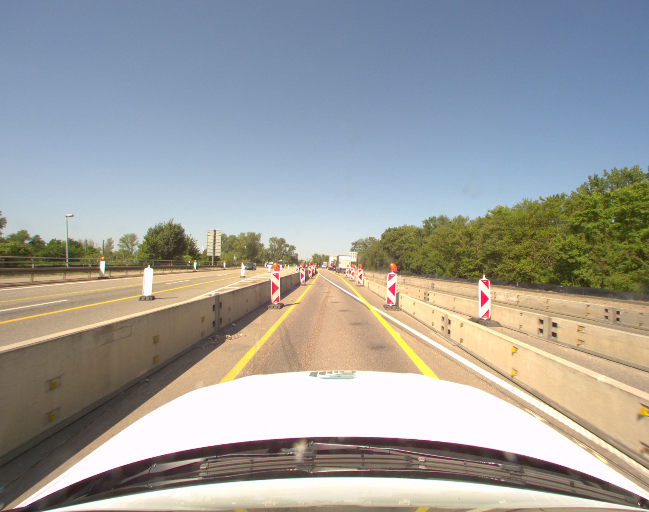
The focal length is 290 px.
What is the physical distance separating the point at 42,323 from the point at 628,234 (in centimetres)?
3102

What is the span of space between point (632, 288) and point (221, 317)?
23.1m

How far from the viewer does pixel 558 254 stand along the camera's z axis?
20.9m

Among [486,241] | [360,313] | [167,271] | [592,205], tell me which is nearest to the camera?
[360,313]

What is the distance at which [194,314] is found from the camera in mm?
5304

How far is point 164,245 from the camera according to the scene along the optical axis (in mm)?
39361

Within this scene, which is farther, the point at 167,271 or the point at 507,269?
the point at 167,271

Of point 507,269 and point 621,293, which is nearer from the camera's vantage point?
point 621,293

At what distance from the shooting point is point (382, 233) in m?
65.2

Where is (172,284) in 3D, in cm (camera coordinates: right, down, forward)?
(-967, 180, 1846)

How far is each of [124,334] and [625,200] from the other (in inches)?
1122

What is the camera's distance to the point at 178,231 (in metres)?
41.0

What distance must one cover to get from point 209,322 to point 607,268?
24.8m

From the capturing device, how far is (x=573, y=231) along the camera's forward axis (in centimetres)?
2237

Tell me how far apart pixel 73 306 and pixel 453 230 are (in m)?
35.7

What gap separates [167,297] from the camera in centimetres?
1221

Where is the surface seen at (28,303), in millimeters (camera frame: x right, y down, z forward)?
(-9806, 1553, 9662)

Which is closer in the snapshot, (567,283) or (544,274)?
(567,283)

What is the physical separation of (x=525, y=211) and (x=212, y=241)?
51614 millimetres

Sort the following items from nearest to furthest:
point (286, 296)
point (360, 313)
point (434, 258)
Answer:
1. point (360, 313)
2. point (286, 296)
3. point (434, 258)

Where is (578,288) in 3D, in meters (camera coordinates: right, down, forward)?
(17.34, 2.19, 19.37)

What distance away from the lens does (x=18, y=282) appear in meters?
15.4

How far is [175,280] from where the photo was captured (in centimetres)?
2205
